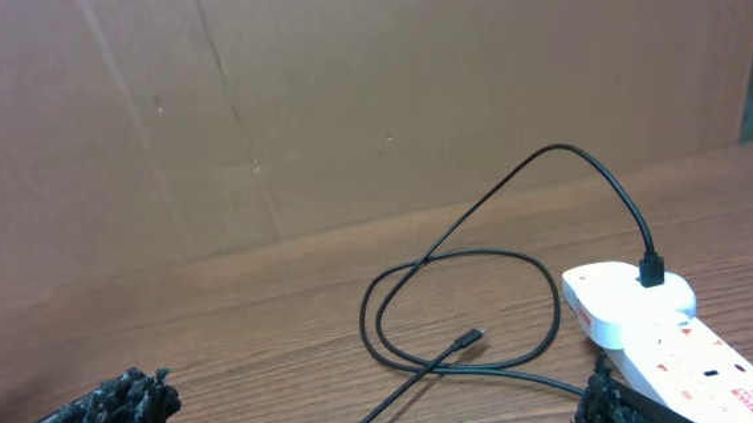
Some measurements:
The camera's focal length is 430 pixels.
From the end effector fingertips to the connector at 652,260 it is 26.2cm.
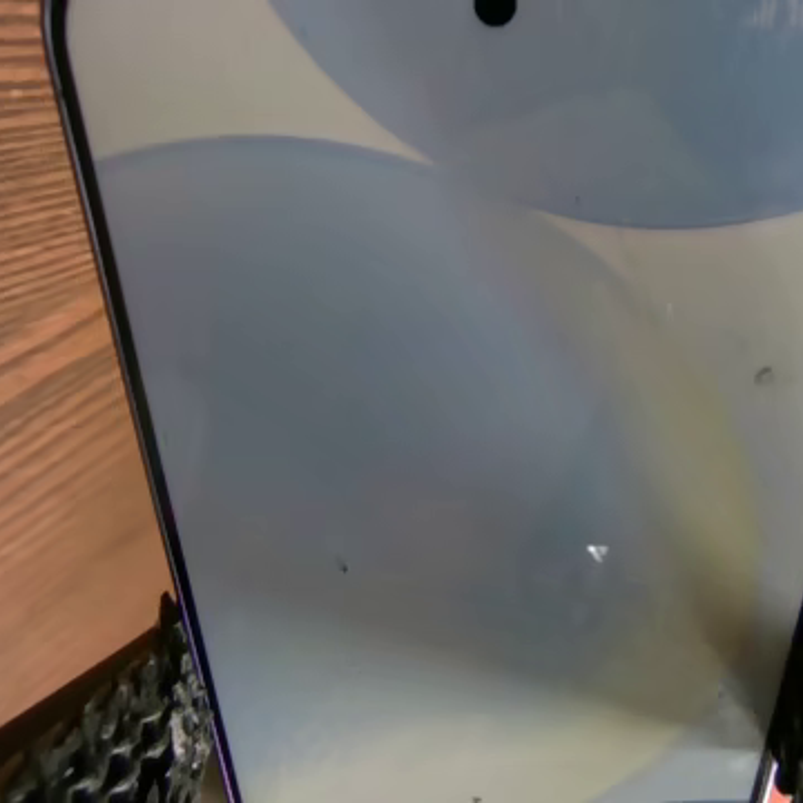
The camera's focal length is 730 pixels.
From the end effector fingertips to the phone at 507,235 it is 5.7cm.
